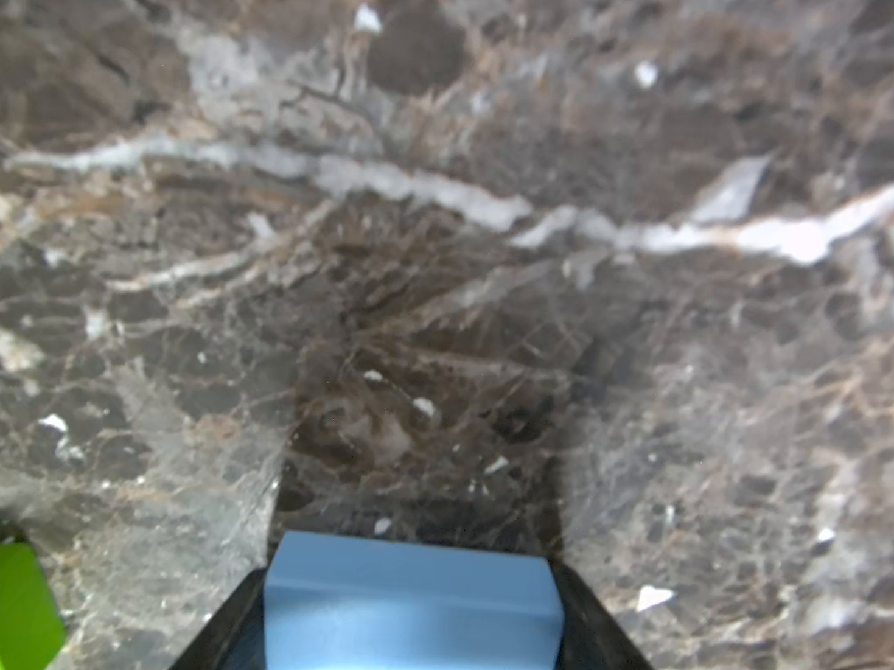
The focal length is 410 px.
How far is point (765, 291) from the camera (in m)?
0.074
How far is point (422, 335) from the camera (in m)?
0.079
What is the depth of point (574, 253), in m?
0.074
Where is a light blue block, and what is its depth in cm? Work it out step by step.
Position in the image: (394, 622)
Edge pixels: (265, 609), (560, 641)
Span in the image = √((560 − 265)² + (641 − 609)²) = 297 px
Physical span ≈ 5.7 cm
Depth = focal length × physical span ÷ span in the image = 410 × 5.7 ÷ 297 = 7.9 cm
